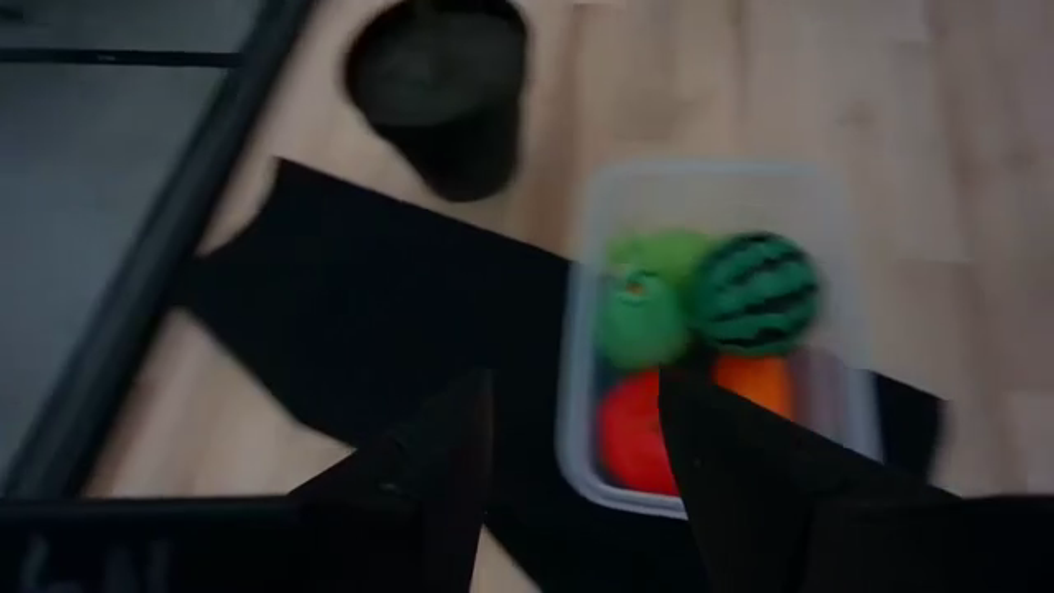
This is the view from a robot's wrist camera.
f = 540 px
object width the dark green striped ball at pixel 755,290 (cm) = 5.4
